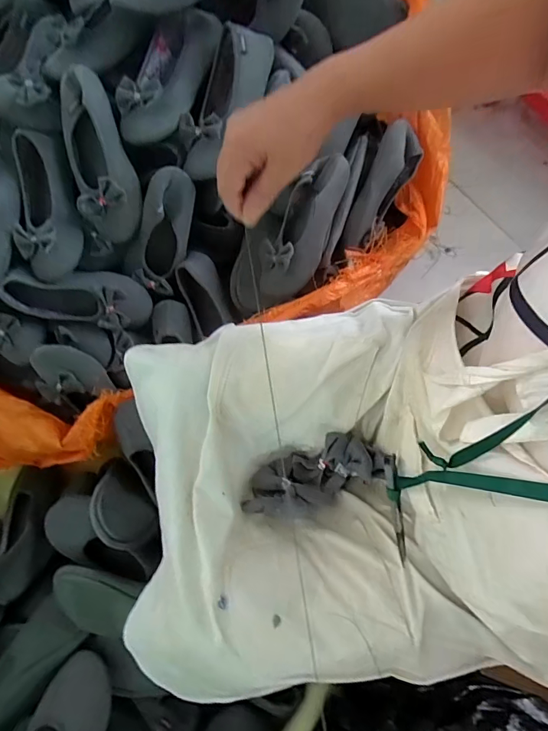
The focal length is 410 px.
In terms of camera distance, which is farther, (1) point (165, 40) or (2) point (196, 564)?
(1) point (165, 40)

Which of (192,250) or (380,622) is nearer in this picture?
(380,622)

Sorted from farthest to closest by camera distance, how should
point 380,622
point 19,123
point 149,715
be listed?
point 19,123 > point 149,715 > point 380,622

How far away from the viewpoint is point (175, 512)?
408 mm

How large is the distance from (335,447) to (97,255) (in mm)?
526

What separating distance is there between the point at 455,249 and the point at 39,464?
1.00 m

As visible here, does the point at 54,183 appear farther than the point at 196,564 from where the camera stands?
Yes

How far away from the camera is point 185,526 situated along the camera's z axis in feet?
1.32

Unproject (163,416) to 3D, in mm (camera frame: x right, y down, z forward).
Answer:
(-115, 53, 425)

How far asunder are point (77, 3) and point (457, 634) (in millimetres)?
1064

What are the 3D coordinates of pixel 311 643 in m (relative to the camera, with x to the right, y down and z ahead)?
(0.033, 0.246, 0.363)

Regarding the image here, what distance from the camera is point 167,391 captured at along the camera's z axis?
42.9 cm

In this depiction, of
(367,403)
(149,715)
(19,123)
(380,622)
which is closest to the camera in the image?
(380,622)

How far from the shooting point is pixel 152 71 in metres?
0.70

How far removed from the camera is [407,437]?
37.8cm

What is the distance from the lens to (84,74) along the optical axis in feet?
1.98

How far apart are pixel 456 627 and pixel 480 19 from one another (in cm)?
50.5

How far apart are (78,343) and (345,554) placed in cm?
54.0

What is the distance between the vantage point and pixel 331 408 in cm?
44.2

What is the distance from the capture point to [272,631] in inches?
14.32

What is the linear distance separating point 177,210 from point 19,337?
0.35 meters

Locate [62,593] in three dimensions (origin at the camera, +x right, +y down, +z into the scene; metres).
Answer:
(-0.296, 0.319, 0.575)

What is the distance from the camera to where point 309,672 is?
0.37 m
